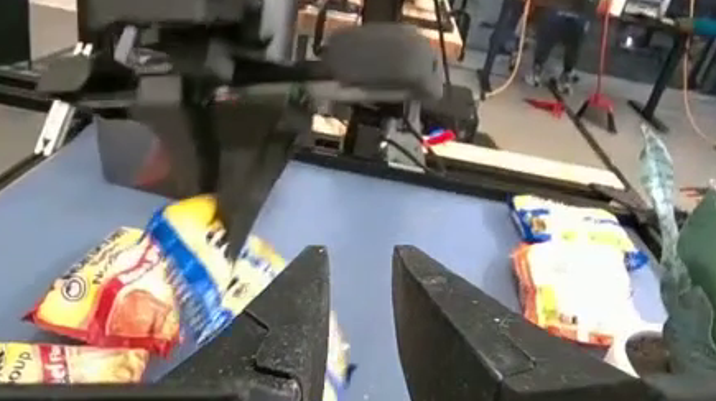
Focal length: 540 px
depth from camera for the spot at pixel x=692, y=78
4.33 meters
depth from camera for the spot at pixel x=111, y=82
0.25 meters
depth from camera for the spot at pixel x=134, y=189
0.57 meters
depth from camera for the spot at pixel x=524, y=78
4.08 meters
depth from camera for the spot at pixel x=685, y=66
4.22 meters
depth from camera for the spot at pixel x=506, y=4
3.87 meters
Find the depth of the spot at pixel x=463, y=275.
0.55 meters
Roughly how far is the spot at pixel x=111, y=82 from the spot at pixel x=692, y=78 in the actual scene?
4.99 meters
